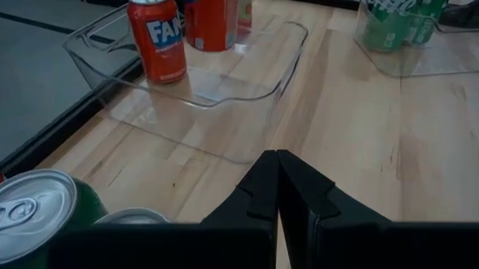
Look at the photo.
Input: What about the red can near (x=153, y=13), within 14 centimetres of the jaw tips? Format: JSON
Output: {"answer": false}
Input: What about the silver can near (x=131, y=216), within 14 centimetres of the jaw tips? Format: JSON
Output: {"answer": true}
